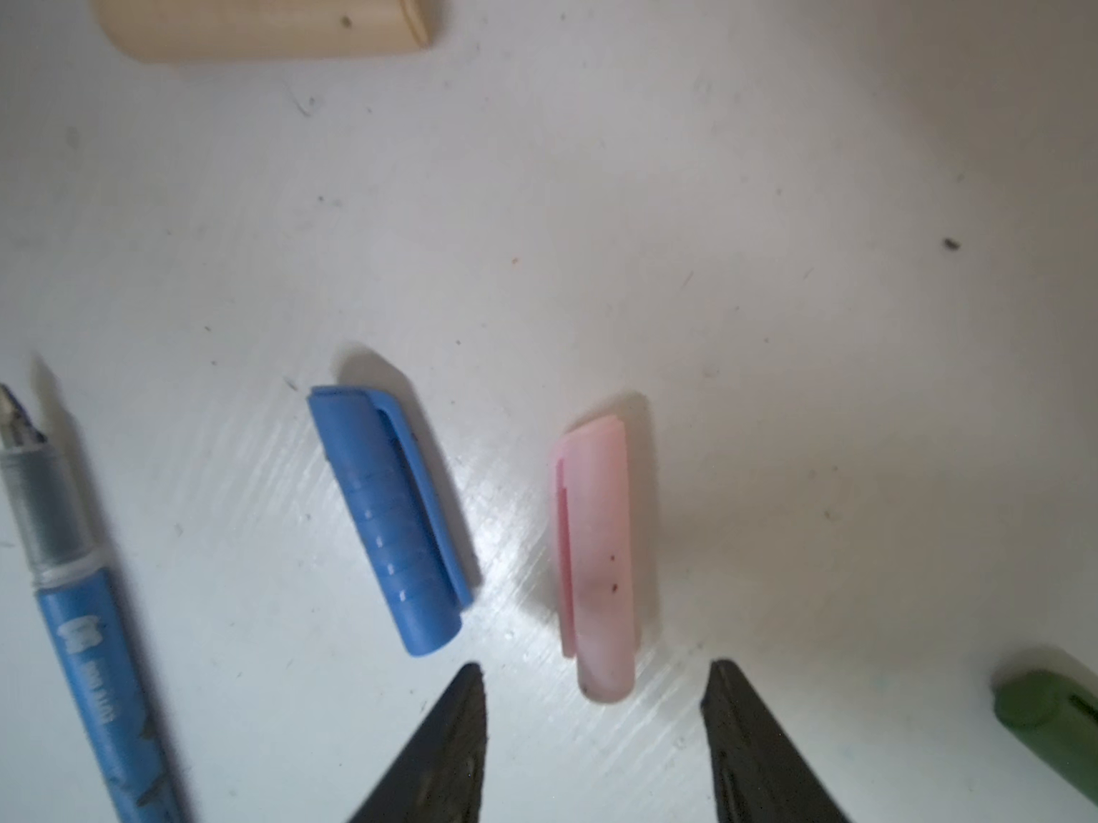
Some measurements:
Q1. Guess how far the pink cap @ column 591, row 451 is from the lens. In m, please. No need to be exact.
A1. 0.10 meters

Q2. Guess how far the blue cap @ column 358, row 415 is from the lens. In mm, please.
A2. 96 millimeters

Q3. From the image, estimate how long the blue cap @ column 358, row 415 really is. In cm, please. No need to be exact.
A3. 5 centimeters

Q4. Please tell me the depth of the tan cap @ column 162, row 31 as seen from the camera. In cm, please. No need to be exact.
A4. 9 centimeters

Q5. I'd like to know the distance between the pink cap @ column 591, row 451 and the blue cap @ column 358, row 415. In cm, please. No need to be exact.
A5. 5 centimeters

